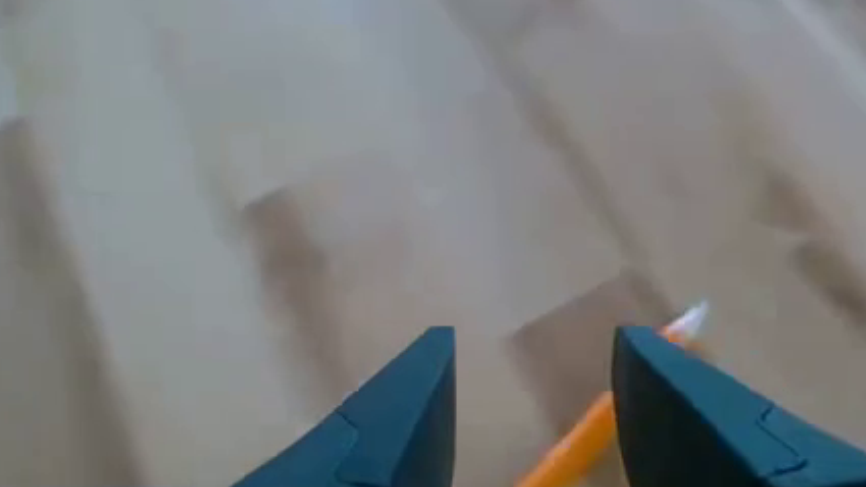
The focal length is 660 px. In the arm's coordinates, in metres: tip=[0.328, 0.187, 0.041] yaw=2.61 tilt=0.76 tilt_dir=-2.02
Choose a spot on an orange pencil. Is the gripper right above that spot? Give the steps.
Orange pencil: pixel (549, 471)
Spot straight below the gripper: (530, 403)
Gap right in the image ≈ 0.004 m
Gap up in the image ≈ -0.015 m
Image right, in the arm's axes = (cos(yaw), sin(yaw)) = (cos(2.61), sin(2.61)) = (-0.862, 0.507)
Image up, in the arm's axes = (-sin(yaw), cos(yaw)) = (-0.507, -0.862)
Move = gap right × image right + gap up × image up = 0.004 × (-0.862, 0.507) + (-0.015) × (-0.507, -0.862) = (0.004, 0.015) m
Goal = tip + move = (0.328, 0.187) + (0.004, 0.015) = (0.332, 0.202) m
Length of the move = √(0.004² + 0.015²) = 0.016 m
Lined up (within 0.02 m)? 0.016 < 0.02, so yes
